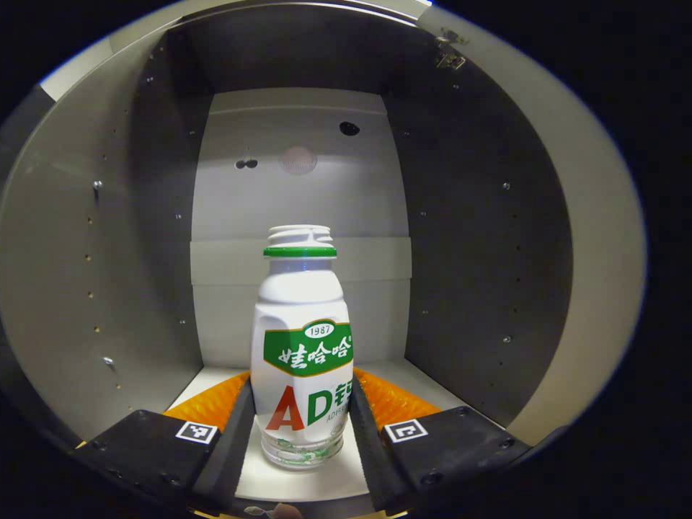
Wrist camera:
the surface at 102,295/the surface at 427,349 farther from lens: The surface at 427,349.
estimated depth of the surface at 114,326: 0.110 meters.
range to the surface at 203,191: 0.294 meters.
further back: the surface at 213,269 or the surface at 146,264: The surface at 213,269.
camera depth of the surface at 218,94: 0.298 meters.
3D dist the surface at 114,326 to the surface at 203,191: 0.266 meters.
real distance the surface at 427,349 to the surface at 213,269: 0.345 meters.
